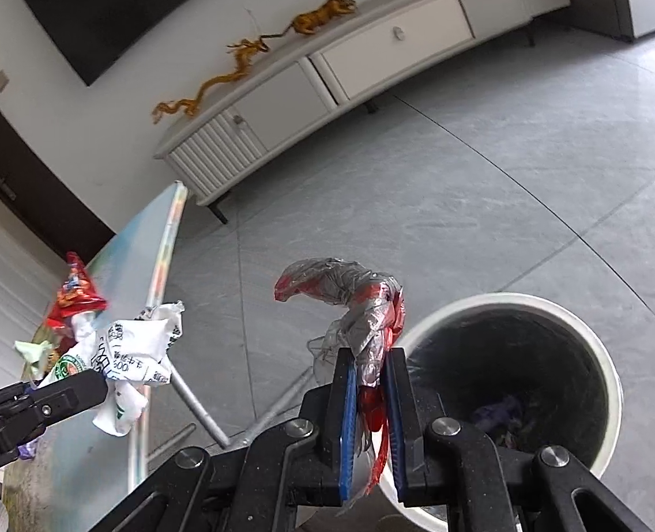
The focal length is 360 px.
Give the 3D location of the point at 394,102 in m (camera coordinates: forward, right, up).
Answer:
(1.303, 0.254, 0.661)

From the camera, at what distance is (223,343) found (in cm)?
95.1

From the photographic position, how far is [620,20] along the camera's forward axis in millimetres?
782

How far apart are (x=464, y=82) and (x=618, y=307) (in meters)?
1.04

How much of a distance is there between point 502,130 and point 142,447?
1074mm

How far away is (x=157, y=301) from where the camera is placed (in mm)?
308

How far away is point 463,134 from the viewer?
38.01 inches

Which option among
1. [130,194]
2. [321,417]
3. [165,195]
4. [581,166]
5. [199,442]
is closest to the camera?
[321,417]

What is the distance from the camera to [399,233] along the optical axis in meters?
0.85

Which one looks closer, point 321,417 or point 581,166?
point 321,417

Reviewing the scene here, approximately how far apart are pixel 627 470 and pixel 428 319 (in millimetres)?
408

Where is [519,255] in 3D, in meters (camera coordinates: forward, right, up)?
(0.642, 0.385, 0.023)

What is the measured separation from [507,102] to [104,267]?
3.831ft

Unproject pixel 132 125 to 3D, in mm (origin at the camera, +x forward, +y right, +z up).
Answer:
(1277, -853, 596)

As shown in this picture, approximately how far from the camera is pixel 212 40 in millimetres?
1137

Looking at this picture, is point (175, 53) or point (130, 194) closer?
point (175, 53)

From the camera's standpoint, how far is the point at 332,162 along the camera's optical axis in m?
1.23

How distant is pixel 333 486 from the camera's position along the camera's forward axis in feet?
0.21

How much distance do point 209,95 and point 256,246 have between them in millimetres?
643

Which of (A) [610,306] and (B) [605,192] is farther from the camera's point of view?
(B) [605,192]

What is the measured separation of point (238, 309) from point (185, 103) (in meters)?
0.82

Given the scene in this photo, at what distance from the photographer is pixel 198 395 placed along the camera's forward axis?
0.88 m

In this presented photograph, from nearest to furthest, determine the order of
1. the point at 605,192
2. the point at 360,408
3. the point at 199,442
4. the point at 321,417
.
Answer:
the point at 321,417, the point at 360,408, the point at 605,192, the point at 199,442
